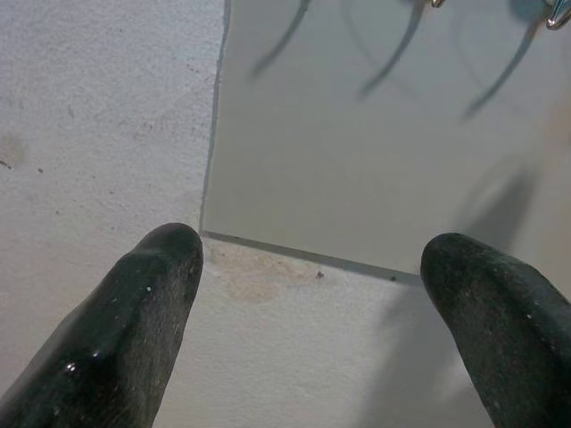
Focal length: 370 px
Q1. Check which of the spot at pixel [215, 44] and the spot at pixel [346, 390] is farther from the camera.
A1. the spot at pixel [346, 390]

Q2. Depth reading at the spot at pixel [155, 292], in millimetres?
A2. 69 mm

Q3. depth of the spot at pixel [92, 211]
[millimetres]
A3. 265 mm

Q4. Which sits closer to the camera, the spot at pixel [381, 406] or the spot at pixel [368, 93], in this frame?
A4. the spot at pixel [368, 93]

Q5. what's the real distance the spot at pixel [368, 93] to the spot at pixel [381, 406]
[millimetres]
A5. 256 mm

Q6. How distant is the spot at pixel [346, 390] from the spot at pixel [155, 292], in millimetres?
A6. 283 mm

